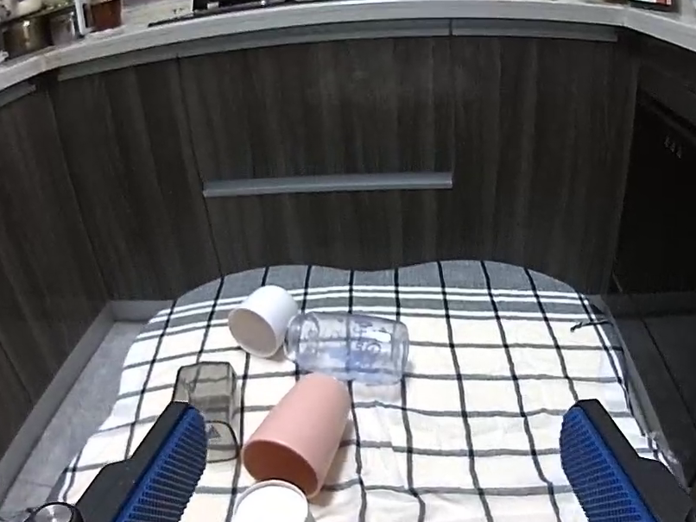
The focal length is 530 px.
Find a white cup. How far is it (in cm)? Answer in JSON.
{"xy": [263, 321], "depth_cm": 57.5}
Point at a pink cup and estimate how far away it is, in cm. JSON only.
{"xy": [300, 433], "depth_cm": 42.0}
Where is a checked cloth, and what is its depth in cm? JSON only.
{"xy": [462, 502], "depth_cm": 42.3}
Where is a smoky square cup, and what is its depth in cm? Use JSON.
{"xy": [209, 396], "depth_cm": 51.5}
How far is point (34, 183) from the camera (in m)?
1.076
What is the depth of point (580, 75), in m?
1.029
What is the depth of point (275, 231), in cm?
128.1
